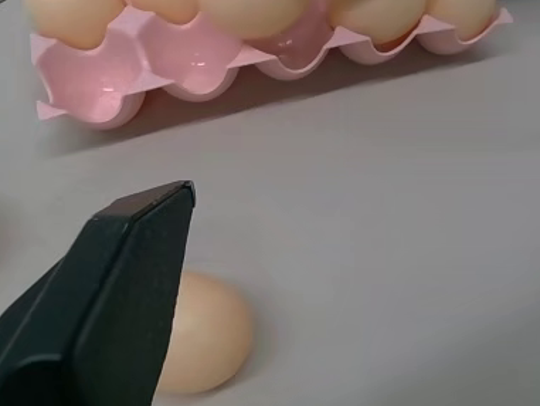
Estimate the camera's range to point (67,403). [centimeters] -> 6.4
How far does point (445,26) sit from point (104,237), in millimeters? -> 224
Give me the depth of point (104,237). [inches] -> 3.0
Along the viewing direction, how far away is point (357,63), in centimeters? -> 28.5
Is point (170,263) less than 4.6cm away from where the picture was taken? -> no
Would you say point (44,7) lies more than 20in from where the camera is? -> no
